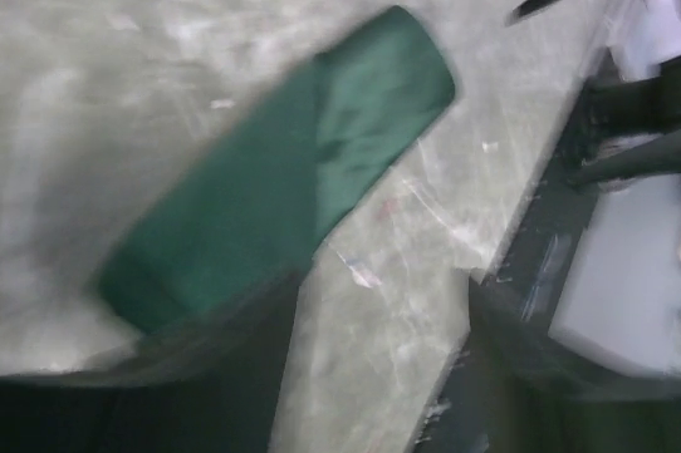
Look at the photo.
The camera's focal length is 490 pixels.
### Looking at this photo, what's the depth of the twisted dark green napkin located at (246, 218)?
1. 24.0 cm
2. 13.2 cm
1

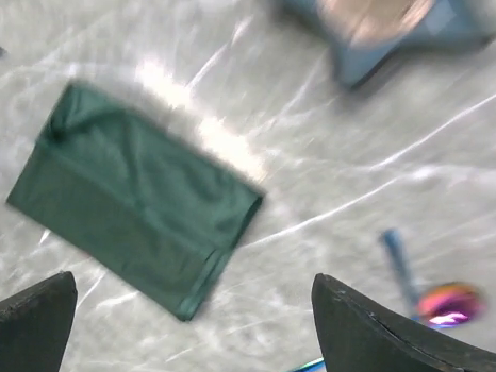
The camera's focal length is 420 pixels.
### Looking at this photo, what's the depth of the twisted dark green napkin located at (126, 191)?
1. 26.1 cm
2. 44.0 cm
2

